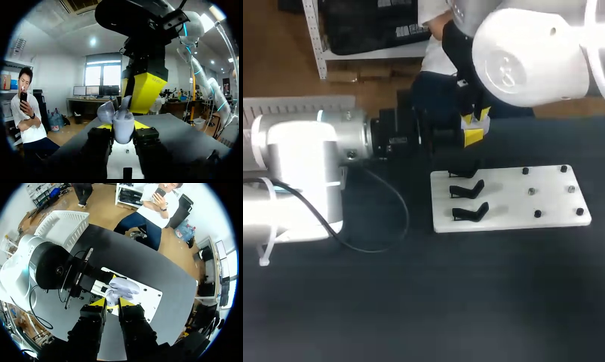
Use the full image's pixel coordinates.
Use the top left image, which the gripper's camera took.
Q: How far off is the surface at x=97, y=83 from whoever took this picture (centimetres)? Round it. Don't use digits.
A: three hundred eight centimetres
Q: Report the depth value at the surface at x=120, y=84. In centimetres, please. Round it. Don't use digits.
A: three hundred two centimetres
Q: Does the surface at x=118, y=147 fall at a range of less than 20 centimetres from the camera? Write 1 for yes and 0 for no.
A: 0
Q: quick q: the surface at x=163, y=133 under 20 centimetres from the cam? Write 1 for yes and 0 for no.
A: 0
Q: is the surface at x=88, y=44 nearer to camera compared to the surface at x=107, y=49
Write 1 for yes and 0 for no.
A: 1
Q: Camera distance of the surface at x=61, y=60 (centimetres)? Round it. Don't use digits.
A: one hundred ninety-six centimetres
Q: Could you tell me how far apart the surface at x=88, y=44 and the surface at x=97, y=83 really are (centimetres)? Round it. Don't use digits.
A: one hundred fifty-seven centimetres
